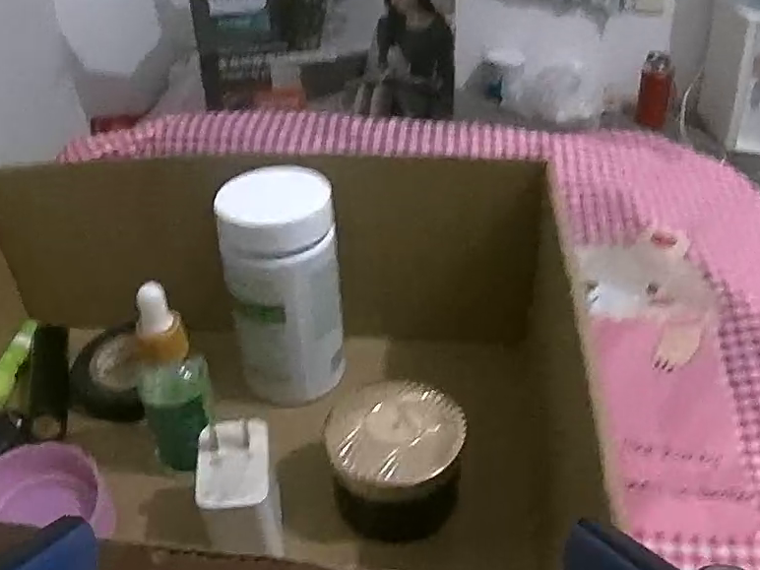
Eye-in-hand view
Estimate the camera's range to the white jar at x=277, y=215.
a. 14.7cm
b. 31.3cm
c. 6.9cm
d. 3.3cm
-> b. 31.3cm
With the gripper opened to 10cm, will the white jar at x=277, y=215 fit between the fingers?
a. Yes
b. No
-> a. Yes
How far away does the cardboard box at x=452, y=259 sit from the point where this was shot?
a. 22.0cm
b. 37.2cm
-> b. 37.2cm
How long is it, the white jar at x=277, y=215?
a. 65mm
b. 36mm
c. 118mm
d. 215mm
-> c. 118mm
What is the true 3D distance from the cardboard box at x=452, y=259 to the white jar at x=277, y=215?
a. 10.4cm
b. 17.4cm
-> a. 10.4cm
